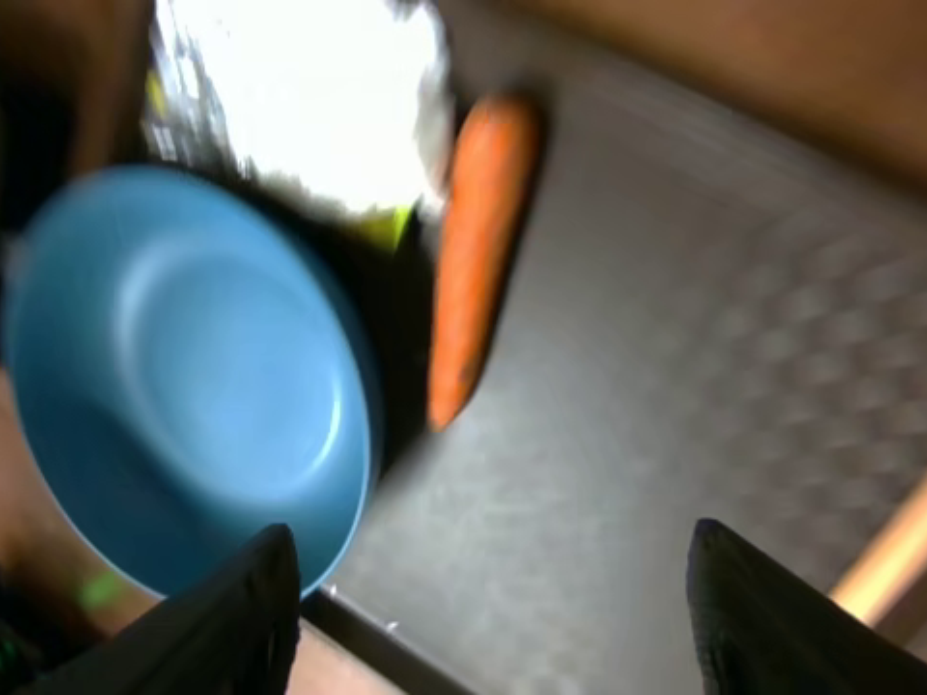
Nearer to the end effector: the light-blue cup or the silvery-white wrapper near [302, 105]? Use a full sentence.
The jaws are nearer to one of the silvery-white wrapper near [302, 105] and the light-blue cup, namely the silvery-white wrapper.
